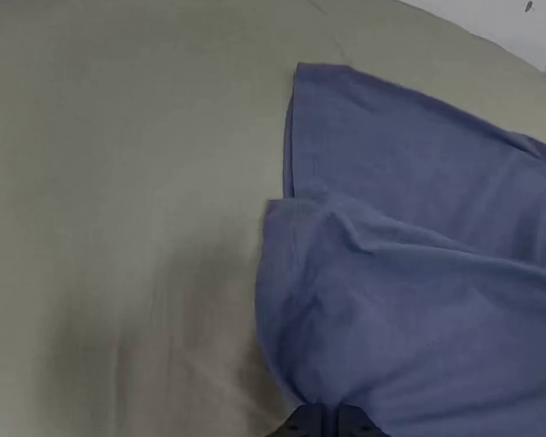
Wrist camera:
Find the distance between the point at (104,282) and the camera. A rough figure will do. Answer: 0.17 m
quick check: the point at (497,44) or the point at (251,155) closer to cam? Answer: the point at (251,155)
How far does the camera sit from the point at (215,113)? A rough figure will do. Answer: 0.26 m
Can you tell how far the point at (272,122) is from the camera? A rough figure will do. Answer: 0.26 m
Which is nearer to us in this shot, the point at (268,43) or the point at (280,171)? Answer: the point at (280,171)
